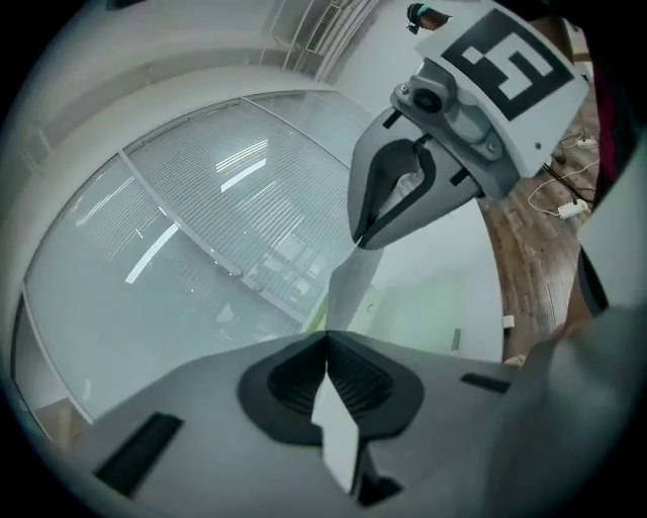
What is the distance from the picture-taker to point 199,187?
0.510 meters

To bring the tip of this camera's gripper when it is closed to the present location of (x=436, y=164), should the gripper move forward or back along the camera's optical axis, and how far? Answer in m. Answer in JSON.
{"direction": "back", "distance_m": 0.031}

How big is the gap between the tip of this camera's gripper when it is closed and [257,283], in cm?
49.1

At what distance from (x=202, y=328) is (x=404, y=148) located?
25.56 inches

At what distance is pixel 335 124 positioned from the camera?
1.129 meters

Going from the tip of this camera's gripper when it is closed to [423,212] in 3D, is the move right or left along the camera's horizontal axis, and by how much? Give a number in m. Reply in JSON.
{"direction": "right", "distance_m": 0.062}

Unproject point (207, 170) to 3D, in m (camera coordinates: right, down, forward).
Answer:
(-0.544, -0.400, 0.544)

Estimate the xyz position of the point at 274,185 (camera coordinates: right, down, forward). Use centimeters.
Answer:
(-24.5, -34.3, 67.1)

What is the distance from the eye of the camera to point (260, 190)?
631 mm

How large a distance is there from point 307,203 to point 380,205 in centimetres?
64.5

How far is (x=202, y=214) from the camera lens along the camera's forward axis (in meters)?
0.493

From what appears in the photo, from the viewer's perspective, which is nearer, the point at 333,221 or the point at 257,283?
the point at 257,283

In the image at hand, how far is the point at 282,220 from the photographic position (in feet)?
2.100

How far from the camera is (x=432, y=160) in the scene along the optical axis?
0.081m

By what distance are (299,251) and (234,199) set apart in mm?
360

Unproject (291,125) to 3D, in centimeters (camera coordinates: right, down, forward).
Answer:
(-24.0, -92.7, 86.8)

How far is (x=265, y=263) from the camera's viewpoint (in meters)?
0.559

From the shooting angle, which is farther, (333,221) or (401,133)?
(333,221)

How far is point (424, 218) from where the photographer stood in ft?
0.319

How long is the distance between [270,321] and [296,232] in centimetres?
37.8

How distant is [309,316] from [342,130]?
1.517 meters

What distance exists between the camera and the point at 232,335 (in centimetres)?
44.1

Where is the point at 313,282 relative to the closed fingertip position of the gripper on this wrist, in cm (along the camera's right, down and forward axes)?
(-5.7, 5.3, 51.6)

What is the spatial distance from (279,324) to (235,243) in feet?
1.135

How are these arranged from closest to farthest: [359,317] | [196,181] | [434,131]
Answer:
1. [434,131]
2. [359,317]
3. [196,181]

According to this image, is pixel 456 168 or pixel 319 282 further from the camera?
pixel 319 282

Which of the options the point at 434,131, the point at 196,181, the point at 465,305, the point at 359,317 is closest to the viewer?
the point at 434,131
